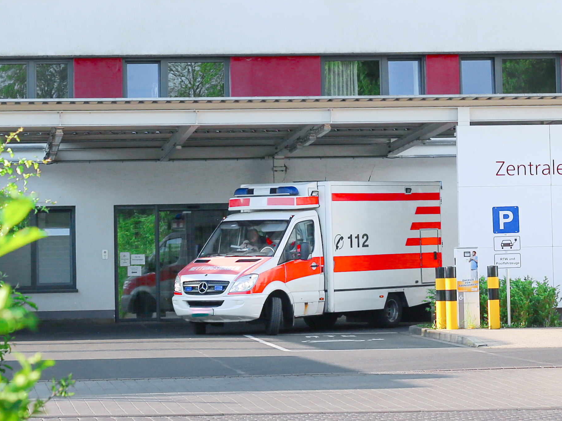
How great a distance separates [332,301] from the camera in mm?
23068

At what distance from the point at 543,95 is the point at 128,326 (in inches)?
367

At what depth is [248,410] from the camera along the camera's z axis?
39.5 ft

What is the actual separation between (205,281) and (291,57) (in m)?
6.42

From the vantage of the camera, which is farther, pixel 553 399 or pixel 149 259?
pixel 149 259

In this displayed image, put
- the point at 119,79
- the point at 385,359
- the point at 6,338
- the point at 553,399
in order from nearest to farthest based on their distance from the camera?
1. the point at 6,338
2. the point at 553,399
3. the point at 385,359
4. the point at 119,79

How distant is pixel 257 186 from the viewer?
2359 cm

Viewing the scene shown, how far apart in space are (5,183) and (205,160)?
7.36 metres

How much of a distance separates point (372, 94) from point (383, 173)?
6.68ft

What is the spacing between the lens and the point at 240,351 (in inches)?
738

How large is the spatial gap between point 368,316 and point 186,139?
16.4ft

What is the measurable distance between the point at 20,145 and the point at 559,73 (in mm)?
11569

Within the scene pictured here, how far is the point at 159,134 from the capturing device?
24488 mm

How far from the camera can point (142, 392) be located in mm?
13777

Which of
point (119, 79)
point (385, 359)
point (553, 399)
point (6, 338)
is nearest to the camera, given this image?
point (6, 338)

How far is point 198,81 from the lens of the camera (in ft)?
87.4

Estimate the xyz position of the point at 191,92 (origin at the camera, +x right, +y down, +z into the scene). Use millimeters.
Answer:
(-1871, -2468, 26609)

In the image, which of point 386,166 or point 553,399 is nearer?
point 553,399

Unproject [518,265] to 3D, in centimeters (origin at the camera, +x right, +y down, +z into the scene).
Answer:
(406, 93, 2221)

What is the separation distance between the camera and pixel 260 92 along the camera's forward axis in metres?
26.6

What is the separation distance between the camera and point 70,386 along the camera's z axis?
189 inches

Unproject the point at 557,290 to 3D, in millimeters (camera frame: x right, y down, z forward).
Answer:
(4888, 1410, 23020)
